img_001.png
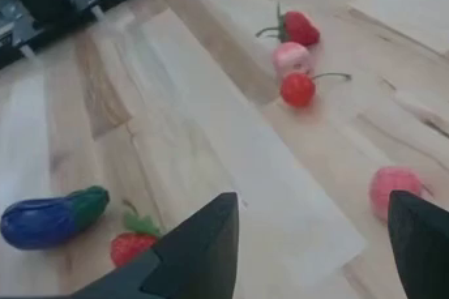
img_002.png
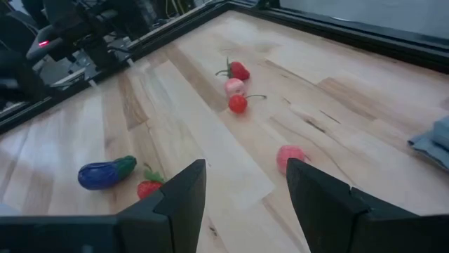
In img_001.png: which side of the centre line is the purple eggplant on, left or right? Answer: left
